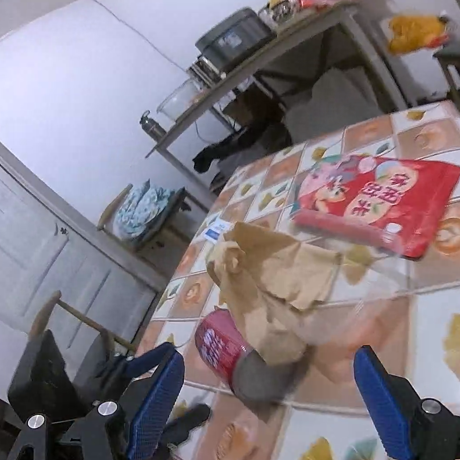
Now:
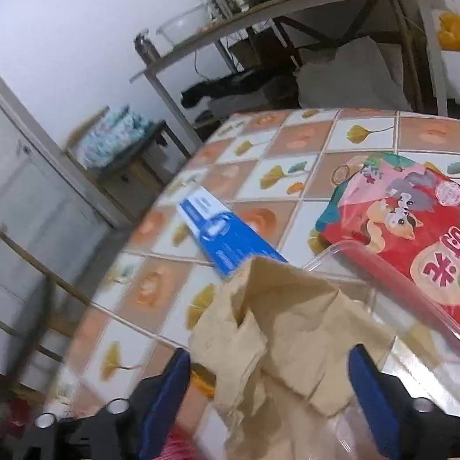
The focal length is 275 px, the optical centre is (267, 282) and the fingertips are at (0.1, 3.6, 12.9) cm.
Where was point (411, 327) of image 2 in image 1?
[352, 248]
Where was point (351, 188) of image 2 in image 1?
[304, 185]
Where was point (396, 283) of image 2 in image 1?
[336, 226]
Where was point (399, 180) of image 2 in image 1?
[334, 170]
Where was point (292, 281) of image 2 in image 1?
[267, 238]
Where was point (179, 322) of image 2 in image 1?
[214, 303]
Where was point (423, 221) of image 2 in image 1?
[349, 187]
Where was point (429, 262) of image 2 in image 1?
[354, 207]
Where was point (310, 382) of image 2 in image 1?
[289, 293]
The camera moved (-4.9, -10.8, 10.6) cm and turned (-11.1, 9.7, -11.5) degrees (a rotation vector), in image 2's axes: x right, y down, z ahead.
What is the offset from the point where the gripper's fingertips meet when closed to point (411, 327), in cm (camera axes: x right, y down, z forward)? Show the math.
Match in image 1: (352, 248)
Lens distortion: significant, but it mostly cancels in the depth
Corrected for the turn = (352, 248) rotated by (11.1, -9.7, 11.5) degrees = (316, 208)
Shift in y = 208 − 327 = -119 px
Pixels from centre = 208 − 282 = -74 px
Depth = (focal length × move down − pixels from centre × move ahead) ÷ shift = (275 × (-10.8) − (-74) × 10.6) ÷ (-119) = (-2970 − (-784.4)) ÷ (-119) = -2185.6 ÷ (-119) = 18.4 cm
Right of the camera ≈ 10.8 cm
Down from the camera ≈ 3.3 cm
Offset = (right, down, depth) − fingertips = (10.8, 3.3, 18.4) − (0.1, 3.6, 12.9) = (10.7, -0.3, 5.5) cm
If I closed now, would that point be between the fingertips? no
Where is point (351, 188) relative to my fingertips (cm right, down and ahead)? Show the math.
Match in image 1: (304, 185)
Lens distortion: significant, but it mostly cancels in the depth
Corrected for the turn = (304, 185) rotated by (11.1, -9.7, 11.5) degrees = (284, 128)
Shift in x = 284 − 351 = -67 px
Pixels from centre = 284 − 267 = 17 px
Depth = (focal length × move right − pixels from centre × move ahead) ÷ shift = (275 × (-4.9) − 17 × 10.6) ÷ (-67) = (-1347.5 − 180.2) ÷ (-67) = -1527.7 ÷ (-67) = 22.8 cm
Right of the camera ≈ 7.5 cm
Down from the camera ≈ -8.5 cm
Offset = (right, down, depth) − fingertips = (7.5, -8.5, 22.8) − (0.1, 3.6, 12.9) = (7.4, -12.1, 9.9) cm
If I closed now, would that point be between the fingertips? no
